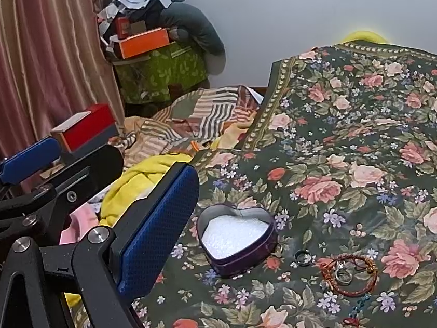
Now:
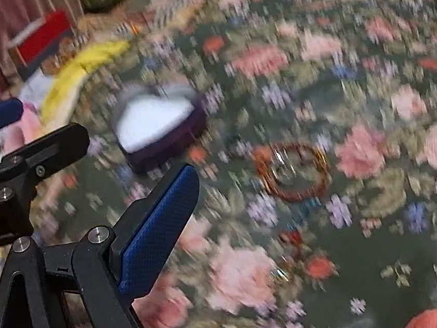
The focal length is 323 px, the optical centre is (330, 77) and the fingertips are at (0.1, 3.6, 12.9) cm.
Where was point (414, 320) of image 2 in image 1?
out of view
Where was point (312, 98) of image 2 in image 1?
[362, 221]
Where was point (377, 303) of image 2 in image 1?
out of view
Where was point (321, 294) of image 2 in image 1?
out of view
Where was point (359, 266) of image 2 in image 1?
out of view
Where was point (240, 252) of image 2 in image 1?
out of view
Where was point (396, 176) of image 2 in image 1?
[428, 276]
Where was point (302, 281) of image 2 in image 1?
out of view
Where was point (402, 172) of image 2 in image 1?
[432, 273]
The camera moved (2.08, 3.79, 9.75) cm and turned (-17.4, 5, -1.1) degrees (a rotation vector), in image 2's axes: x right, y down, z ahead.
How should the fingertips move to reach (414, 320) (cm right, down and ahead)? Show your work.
Same point in image 1: out of view, so can't triangulate
Estimated depth ≈ 13.0 cm
Right of the camera ≈ 4.5 cm
Down from the camera ≈ 12.9 cm
Offset = (right, down, depth) - fingertips = (4.5, 12.9, 13.0) - (0.1, 3.6, 12.9) = (4.4, 9.3, 0.1) cm
Between the fingers? no
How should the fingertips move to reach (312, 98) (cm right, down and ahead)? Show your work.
Same point in image 1: (362, 221)
Lens distortion: too large to triangulate
Estimated depth ≈ 30.7 cm
Right of the camera = (x - centre x) · depth / focal length = (312 - 330) · 30.7 / 323 = -1.7 cm
Down from the camera = (y - centre y) · depth / focal length = (98 - 77) · 30.7 / 323 = 2.0 cm
Offset = (right, down, depth) - fingertips = (-1.7, 2.0, 30.7) - (0.1, 3.6, 12.9) = (-1.8, -1.6, 17.8) cm
Between the fingers? no
